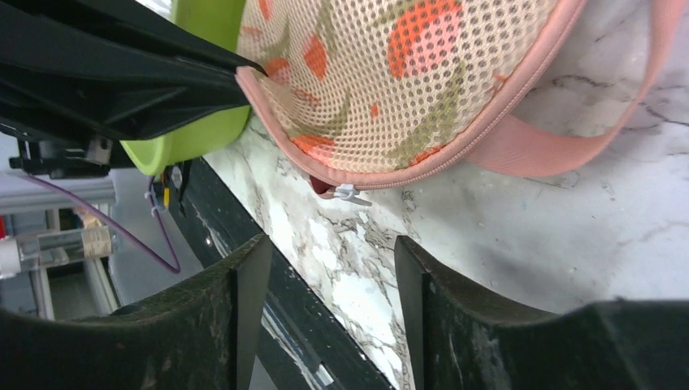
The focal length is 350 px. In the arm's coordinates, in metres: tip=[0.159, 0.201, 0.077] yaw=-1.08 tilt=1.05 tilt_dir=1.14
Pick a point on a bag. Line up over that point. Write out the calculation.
Bag: at (400, 77)
Going straight down, the gripper lands at: (420, 220)
Error right in the image ≈ 0.029 m (as if seen from straight overhead; perspective puts the point's pixel left of the landing spot)
Error up in the image ≈ 0.064 m
Image right, in the arm's axes = (cos(yaw), sin(yaw)) = (cos(-1.08), sin(-1.08)) = (0.471, -0.882)
Image up, in the arm's axes = (-sin(yaw), cos(yaw)) = (0.882, 0.471)
Move = error right · image right + error up · image up = 0.029 · (0.471, -0.882) + 0.064 · (0.882, 0.471) = (0.070, 0.005) m
Goal = tip + move = (0.159, 0.201) + (0.070, 0.005) = (0.229, 0.206) m
Distance to move = √(0.070² + 0.005²) = 0.070 m
Lined up already (within 0.02 m)? 0.070 ≥ 0.02, so no
